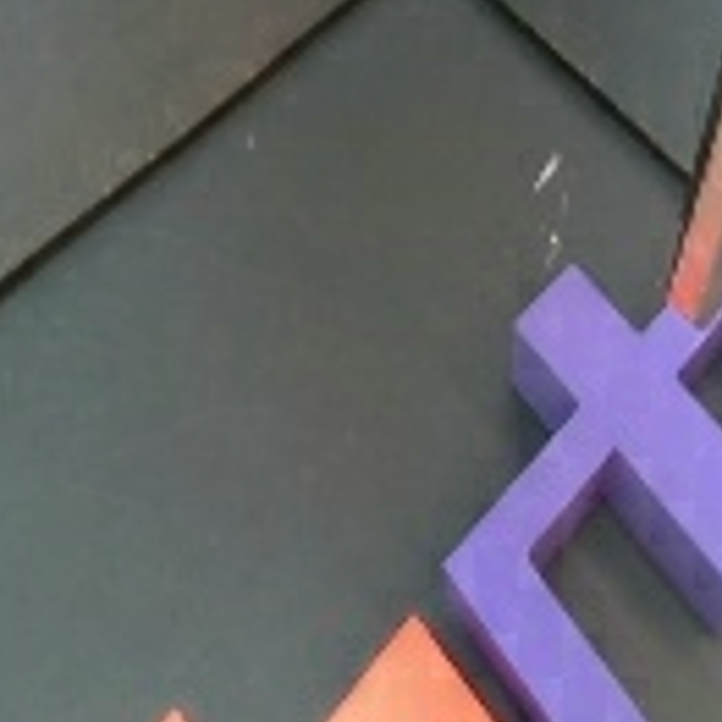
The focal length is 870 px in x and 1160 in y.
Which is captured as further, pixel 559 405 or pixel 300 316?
pixel 300 316

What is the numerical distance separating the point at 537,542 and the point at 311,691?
0.08 meters

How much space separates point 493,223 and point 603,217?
1.85 inches

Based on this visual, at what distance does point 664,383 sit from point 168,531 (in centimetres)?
17.7

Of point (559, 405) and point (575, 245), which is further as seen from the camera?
point (575, 245)

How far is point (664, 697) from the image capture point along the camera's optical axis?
27.9 cm

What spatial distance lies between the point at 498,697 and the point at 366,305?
4.90 inches

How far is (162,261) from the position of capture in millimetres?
365

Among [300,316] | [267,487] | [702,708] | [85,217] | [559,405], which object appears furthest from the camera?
[85,217]

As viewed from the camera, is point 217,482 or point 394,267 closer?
point 217,482

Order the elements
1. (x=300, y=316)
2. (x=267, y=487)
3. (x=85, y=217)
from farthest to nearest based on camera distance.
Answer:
(x=85, y=217) > (x=300, y=316) > (x=267, y=487)

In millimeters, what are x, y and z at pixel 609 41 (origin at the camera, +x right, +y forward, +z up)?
(111, 368, 107)

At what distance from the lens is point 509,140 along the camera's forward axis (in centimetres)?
37.6

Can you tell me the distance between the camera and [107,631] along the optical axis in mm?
307

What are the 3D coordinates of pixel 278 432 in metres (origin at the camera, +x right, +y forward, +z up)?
(-0.030, 0.330, -0.019)

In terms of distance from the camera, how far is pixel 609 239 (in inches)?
13.77

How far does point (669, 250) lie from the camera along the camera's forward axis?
13.59 inches

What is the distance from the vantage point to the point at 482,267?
0.35 m

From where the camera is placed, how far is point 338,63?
1.320 ft

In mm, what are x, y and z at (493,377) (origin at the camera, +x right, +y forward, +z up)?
(51, 330, -4)

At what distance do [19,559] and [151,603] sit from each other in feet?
0.16

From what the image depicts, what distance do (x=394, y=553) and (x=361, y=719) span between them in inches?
2.30

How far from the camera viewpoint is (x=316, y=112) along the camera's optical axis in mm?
391
